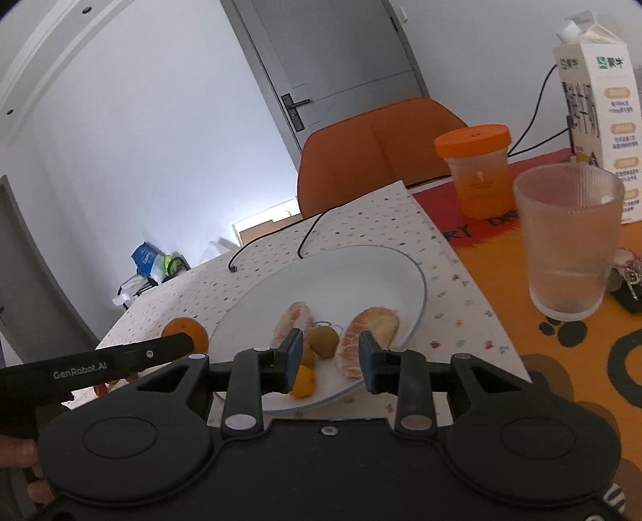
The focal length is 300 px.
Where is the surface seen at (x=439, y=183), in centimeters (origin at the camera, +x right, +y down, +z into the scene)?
(20.2, -15.1, 51.3)

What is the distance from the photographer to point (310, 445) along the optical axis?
50mm

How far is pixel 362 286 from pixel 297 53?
5.334 feet

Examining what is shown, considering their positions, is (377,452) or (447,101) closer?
(377,452)

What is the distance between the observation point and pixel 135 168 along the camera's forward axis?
5.449 feet

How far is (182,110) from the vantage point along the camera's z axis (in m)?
1.502

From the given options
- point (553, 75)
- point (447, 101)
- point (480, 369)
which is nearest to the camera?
point (480, 369)

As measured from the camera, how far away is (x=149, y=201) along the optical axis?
1.778 metres

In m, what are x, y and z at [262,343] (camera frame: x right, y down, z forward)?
(-0.067, 0.077, 0.287)

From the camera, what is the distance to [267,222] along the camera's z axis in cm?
180.9

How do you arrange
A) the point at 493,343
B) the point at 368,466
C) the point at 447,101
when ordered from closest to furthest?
1. the point at 368,466
2. the point at 493,343
3. the point at 447,101

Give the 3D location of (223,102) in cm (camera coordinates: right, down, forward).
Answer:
(-62.6, -96.2, 149.5)

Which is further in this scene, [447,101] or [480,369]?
[447,101]

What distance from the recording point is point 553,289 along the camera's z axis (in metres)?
0.171

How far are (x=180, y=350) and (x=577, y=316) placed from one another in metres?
0.284

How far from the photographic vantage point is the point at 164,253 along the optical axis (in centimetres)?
194.4

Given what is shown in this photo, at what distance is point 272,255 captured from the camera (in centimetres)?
50.3

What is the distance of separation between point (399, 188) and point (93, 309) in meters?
2.983

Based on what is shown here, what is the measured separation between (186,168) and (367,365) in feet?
6.373

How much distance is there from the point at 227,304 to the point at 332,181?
426 millimetres

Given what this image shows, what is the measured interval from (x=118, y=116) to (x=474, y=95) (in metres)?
2.121

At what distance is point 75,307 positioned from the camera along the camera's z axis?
80.33 inches

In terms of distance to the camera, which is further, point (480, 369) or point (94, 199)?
point (94, 199)
